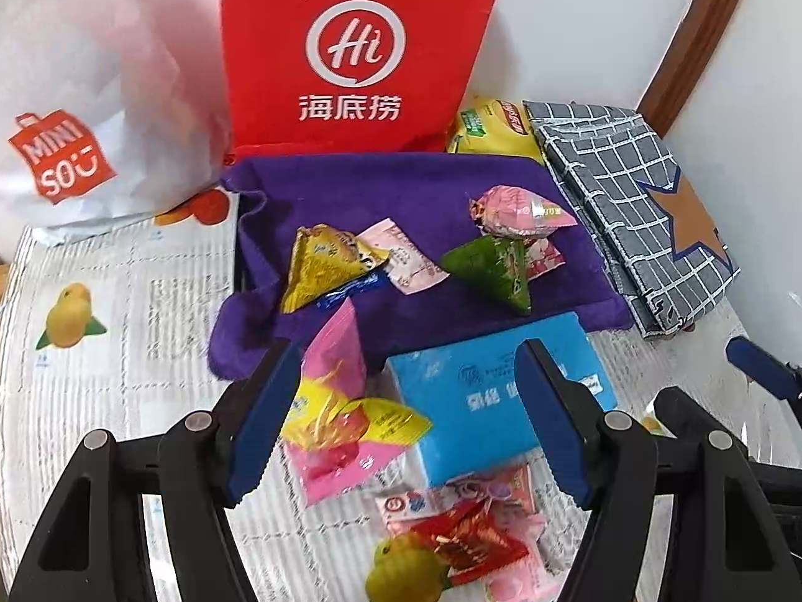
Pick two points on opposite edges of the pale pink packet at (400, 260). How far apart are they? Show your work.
Real span ≈ 7.5 cm
Edges: (367, 228), (429, 287)
Span in pixels = √((429 - 367)² + (287 - 228)²) = 86 px
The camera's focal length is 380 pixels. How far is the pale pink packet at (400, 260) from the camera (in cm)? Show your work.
Distance = focal length × real span / span in pixels = 380 × 7.5 / 86 = 33.1 cm
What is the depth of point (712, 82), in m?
0.46
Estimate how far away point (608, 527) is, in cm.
4.4
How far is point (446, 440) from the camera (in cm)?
20.0
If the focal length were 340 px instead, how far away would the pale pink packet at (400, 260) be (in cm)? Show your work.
Distance = focal length × real span / span in pixels = 340 × 7.5 / 86 = 29.7 cm
